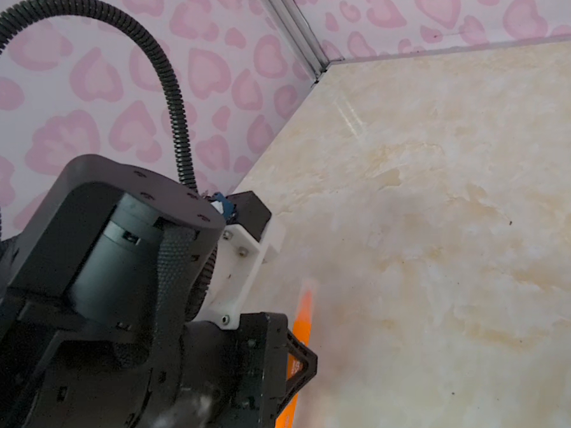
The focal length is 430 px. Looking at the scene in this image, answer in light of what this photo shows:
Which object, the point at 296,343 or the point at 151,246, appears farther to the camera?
the point at 296,343

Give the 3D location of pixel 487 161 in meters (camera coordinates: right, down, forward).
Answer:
(0.205, -0.049, 0.400)

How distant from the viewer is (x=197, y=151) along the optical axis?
72.7 centimetres

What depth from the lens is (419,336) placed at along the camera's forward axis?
0.342m

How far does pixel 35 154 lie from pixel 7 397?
471 mm

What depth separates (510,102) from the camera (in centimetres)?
42.7

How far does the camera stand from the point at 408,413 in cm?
31.3

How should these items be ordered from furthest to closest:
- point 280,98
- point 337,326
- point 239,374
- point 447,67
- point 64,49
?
point 280,98 > point 64,49 > point 447,67 > point 337,326 > point 239,374

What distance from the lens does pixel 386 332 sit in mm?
365

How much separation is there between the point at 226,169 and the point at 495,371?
56.1 cm

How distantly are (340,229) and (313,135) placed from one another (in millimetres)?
202

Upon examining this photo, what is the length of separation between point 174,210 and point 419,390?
226 mm

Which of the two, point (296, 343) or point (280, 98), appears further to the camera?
point (280, 98)

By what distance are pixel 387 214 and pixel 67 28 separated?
46.1cm

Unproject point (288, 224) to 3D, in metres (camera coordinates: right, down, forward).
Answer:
(0.009, 0.011, 0.542)

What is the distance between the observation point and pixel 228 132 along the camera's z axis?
2.475ft

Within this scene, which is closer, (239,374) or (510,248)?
(239,374)

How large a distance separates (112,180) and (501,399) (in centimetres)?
26.4

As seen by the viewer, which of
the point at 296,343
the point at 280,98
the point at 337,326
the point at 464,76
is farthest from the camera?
the point at 280,98

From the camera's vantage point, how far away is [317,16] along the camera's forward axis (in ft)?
2.415

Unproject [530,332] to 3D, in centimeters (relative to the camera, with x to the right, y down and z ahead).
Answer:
(17.8, 8.3, 28.4)

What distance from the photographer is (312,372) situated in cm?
36.0

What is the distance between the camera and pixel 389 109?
561 mm
